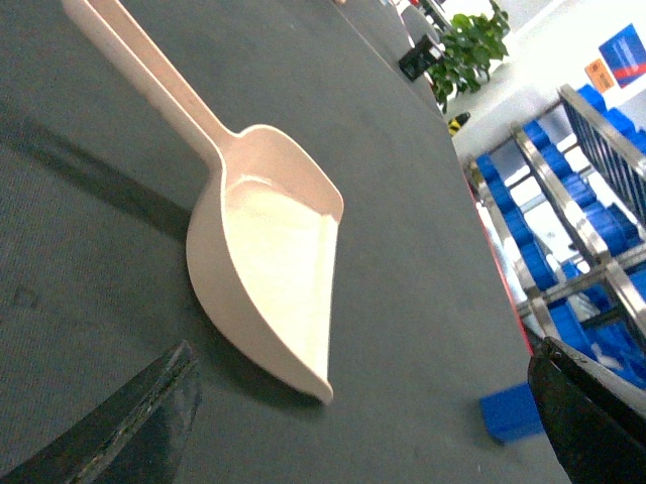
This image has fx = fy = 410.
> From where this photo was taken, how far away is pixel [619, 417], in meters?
About 0.072 m
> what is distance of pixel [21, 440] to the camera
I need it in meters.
About 0.184 m
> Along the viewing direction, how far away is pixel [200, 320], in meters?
About 0.283 m
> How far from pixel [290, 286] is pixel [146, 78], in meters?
About 0.200 m
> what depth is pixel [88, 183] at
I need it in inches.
About 10.9 in
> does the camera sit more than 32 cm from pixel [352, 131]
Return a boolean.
True
